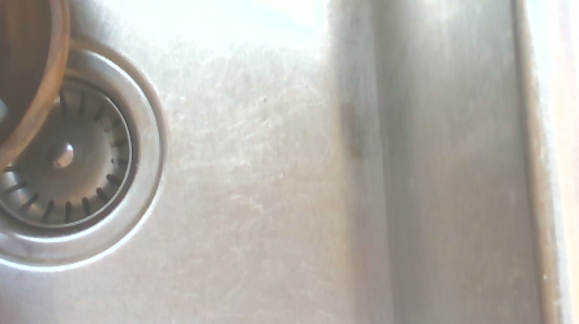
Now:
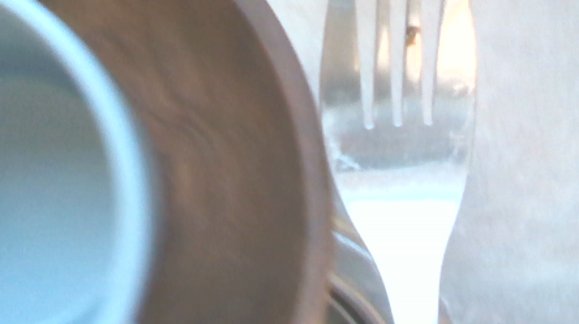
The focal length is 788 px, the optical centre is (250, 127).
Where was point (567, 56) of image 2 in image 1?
out of view
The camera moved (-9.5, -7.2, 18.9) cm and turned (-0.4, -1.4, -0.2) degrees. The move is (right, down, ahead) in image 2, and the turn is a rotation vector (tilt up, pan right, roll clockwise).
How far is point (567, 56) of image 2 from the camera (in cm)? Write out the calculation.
Same point in image 1: out of view, so can't triangulate
Depth by eye ≈ 22.4 cm
